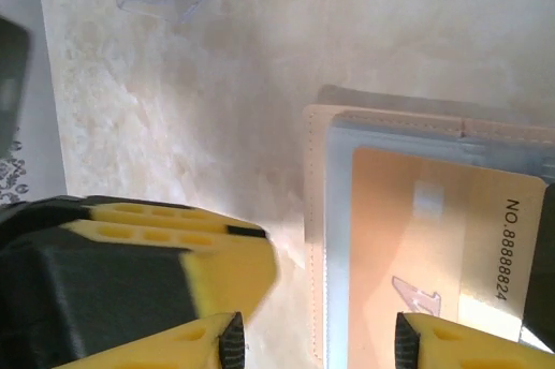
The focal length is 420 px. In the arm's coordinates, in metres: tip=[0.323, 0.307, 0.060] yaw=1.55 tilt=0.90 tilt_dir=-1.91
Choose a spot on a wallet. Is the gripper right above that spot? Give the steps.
Wallet: at (337, 267)
Where the gripper would land: (429, 281)
Error right in the picture ~ -0.039 m
Error up in the picture ~ -0.009 m (measured in the arm's xy plane; from this camera angle, the point appears above the landing spot)
Picture right, in the arm's axes = (cos(yaw), sin(yaw)) = (cos(1.55), sin(1.55)) = (0.021, 1.000)
Picture up, in the arm's axes = (-sin(yaw), cos(yaw)) = (-1.000, 0.021)
Move = error right * picture right + error up * picture up = -0.039 * (0.021, 1.000) + (-0.009) * (-1.000, 0.021) = (0.008, -0.039) m
Goal = tip + move = (0.323, 0.307) + (0.008, -0.039) = (0.331, 0.268) m
Length of the move = sqrt(0.008**2 + (-0.039)**2) = 0.040 m
Lined up (within 0.02 m)? 0.040 >= 0.02, so no
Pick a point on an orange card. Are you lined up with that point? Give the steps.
Orange card: at (426, 233)
Where the gripper would land: (429, 281)
Error right in the picture ~ -0.002 m
Error up in the picture ~ 0.014 m
Picture right, in the arm's axes = (cos(yaw), sin(yaw)) = (cos(1.55), sin(1.55)) = (0.021, 1.000)
Picture up, in the arm's axes = (-sin(yaw), cos(yaw)) = (-1.000, 0.021)
Move = error right * picture right + error up * picture up = -0.002 * (0.021, 1.000) + 0.014 * (-1.000, 0.021) = (-0.014, -0.002) m
Goal = tip + move = (0.323, 0.307) + (-0.014, -0.002) = (0.309, 0.305) m
Length of the move = sqrt((-0.014)**2 + (-0.002)**2) = 0.014 m
Lined up (within 0.02 m)? 0.014 < 0.02, so yes
